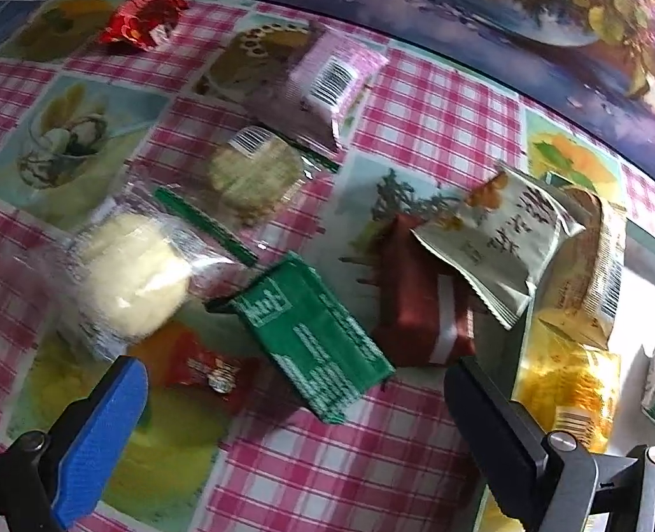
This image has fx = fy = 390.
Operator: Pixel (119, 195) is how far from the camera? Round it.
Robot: 17 cm or so.
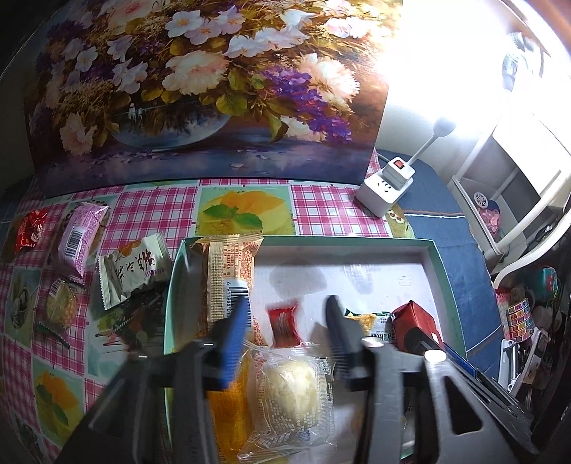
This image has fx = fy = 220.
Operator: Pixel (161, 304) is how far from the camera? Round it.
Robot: 18 cm or so.
